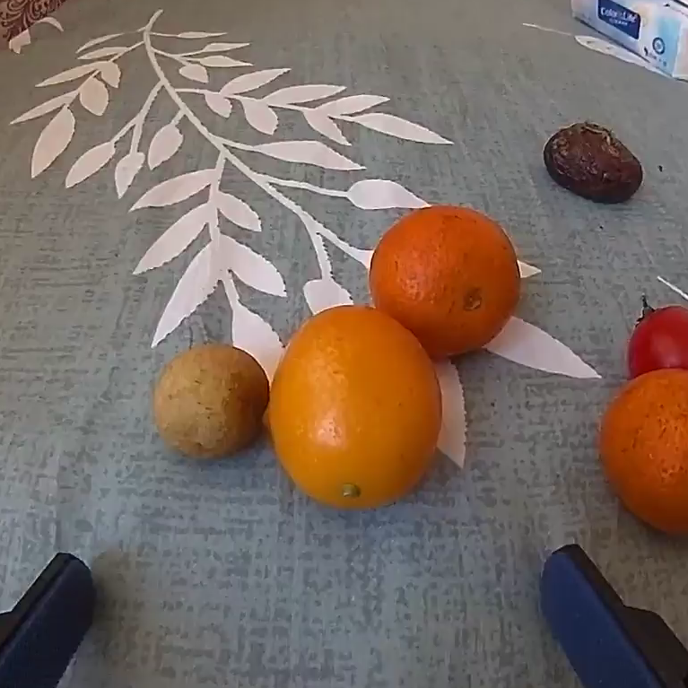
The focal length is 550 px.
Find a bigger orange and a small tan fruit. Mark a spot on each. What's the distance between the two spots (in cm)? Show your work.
Bigger orange: at (354, 409), depth ≈ 10.2 cm
Small tan fruit: at (210, 396), depth ≈ 11.5 cm
Offset across the image ≈ 3.0 cm
Depth offset = 11.5 - 10.2 = 1.3 cm
Total distance = √(offset across the image² + depth offset²) = √(3.0² + 1.3²) = 3.3 cm
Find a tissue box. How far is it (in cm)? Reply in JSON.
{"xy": [633, 12], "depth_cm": 26.5}
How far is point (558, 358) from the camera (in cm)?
14.4
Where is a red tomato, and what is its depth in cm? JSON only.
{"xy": [668, 336], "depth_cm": 12.1}
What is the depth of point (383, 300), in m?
0.132
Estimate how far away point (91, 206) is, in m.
0.188
